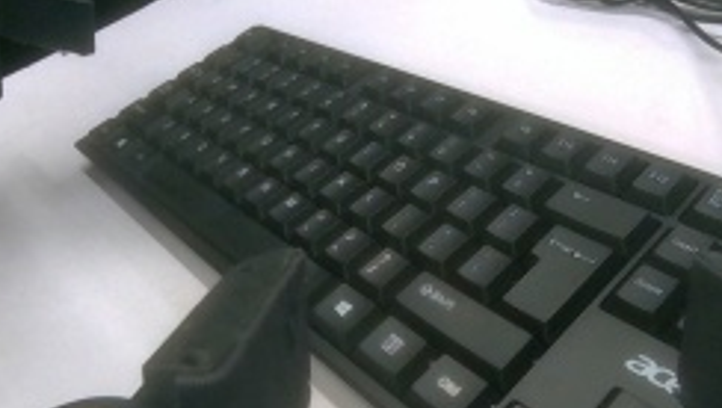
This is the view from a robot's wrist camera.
pixel (205, 175) distance from viewpoint (millimeters)	293
pixel (655, 226) camera range (millimeters)	192
farther from viewpoint pixel (463, 39) vs pixel (528, 314)	pixel (463, 39)
pixel (528, 314) to pixel (205, 175) dist (millimeters)	168
